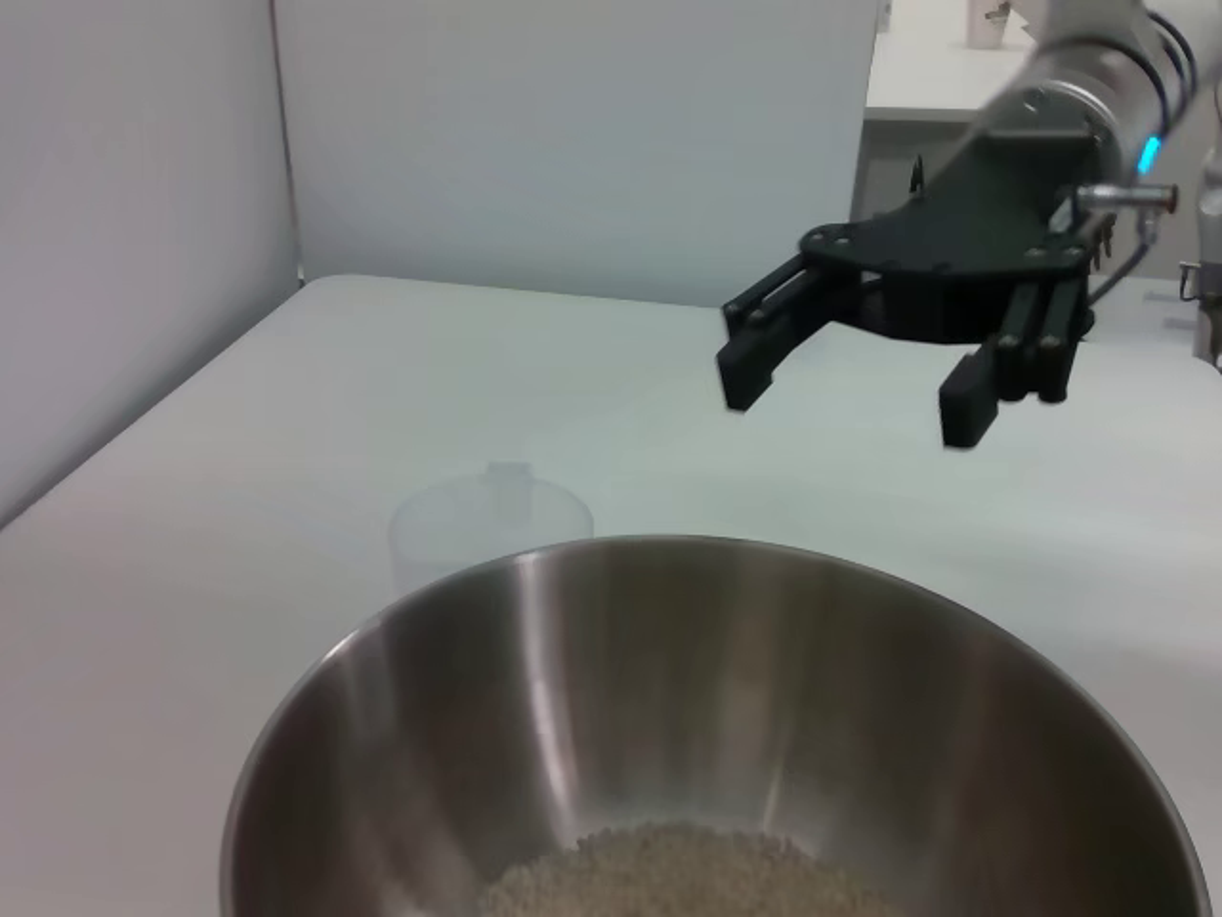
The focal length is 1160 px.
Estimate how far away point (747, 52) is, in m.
0.724
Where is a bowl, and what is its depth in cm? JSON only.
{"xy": [724, 736], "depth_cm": 37.8}
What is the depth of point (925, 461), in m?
0.603
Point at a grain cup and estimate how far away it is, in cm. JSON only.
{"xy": [493, 528], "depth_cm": 54.2}
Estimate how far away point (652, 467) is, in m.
0.595
